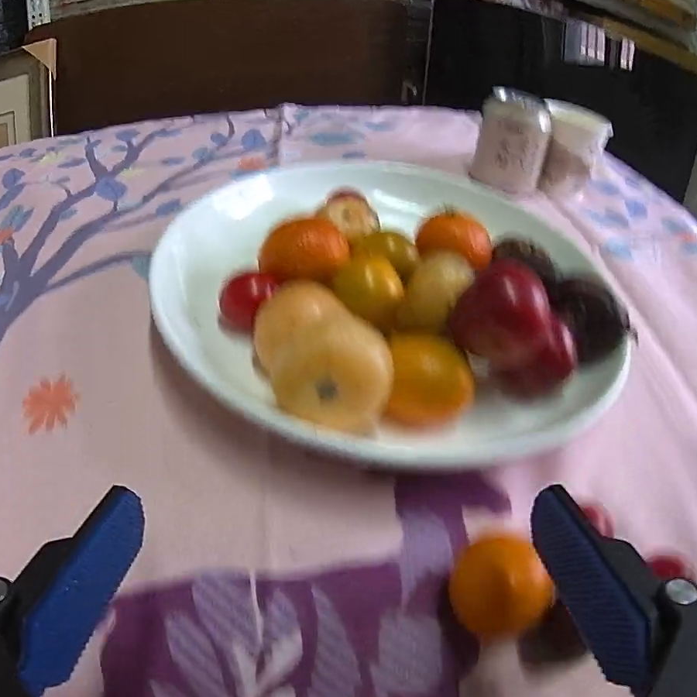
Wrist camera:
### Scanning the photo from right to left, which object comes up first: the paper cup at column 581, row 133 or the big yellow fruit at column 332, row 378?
the paper cup

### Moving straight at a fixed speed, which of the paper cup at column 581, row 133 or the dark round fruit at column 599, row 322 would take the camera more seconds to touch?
the paper cup

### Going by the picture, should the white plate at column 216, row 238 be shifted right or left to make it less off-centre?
right

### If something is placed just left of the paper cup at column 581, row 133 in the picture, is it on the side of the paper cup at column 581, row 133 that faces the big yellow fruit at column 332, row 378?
yes

